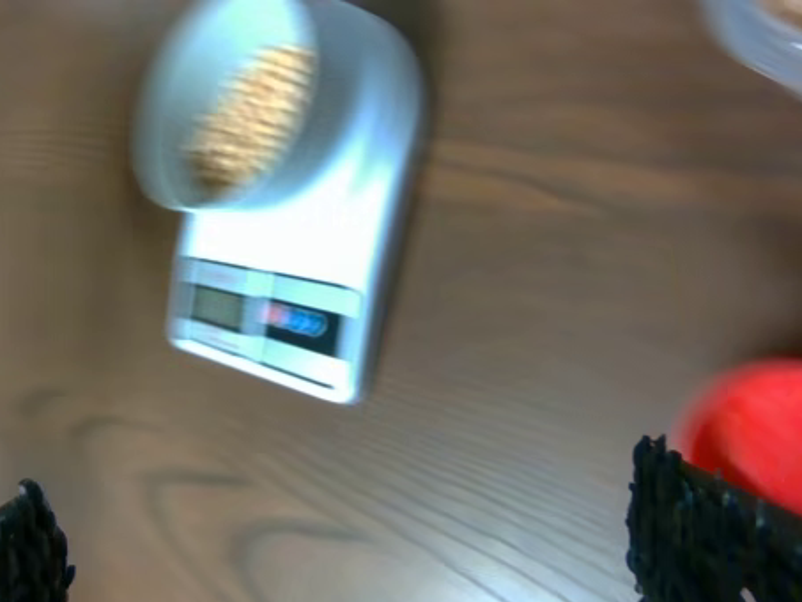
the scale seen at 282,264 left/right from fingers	Left by 2.7 cm.
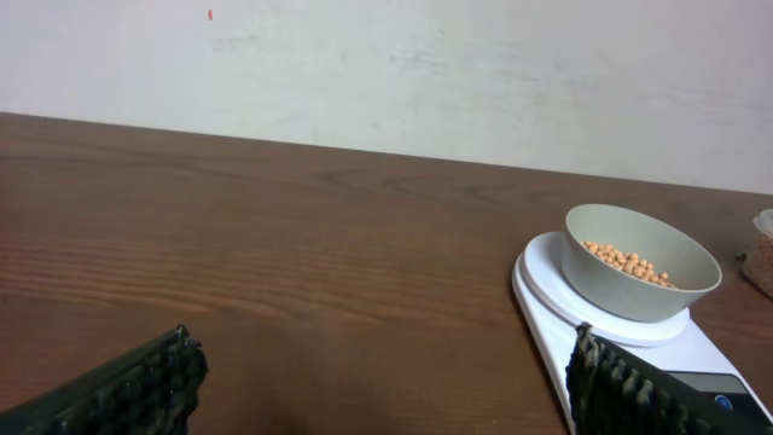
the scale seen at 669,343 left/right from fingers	Right by 22.7 cm.
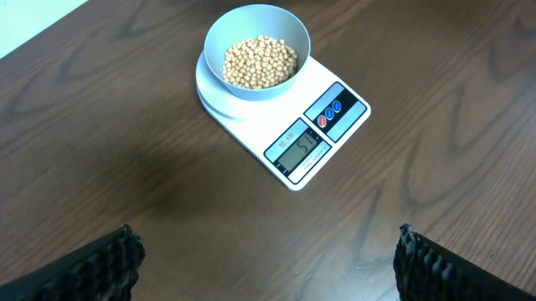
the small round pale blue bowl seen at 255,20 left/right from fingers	Left by 1.7 cm.
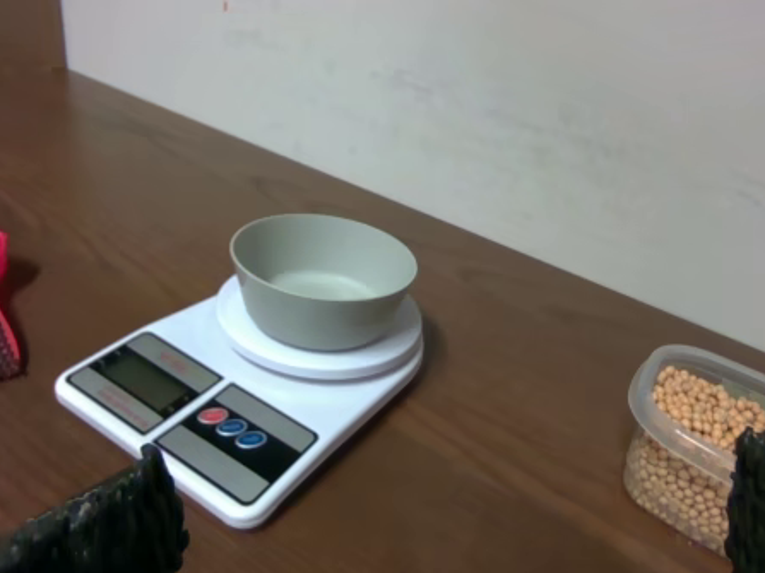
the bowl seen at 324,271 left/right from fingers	Left by 9.1 cm.
